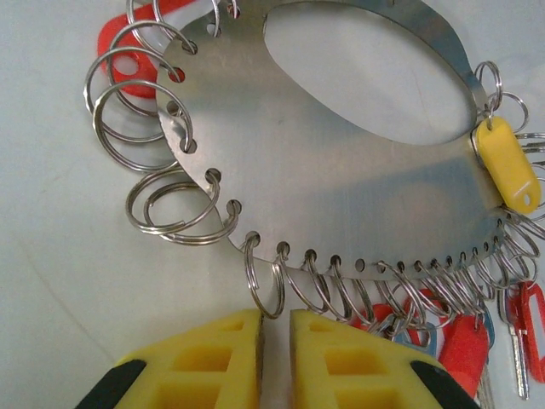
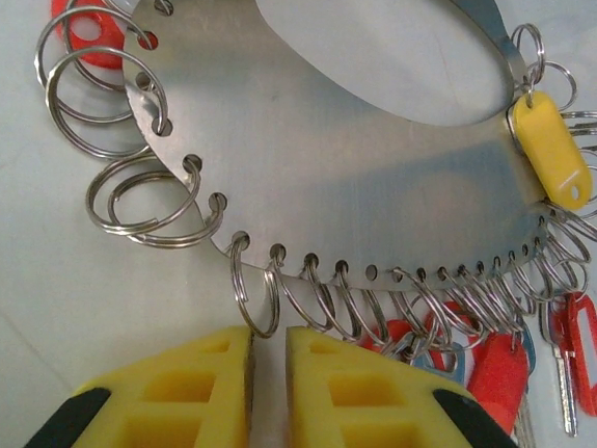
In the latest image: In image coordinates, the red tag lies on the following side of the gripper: right.
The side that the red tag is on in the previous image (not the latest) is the right.
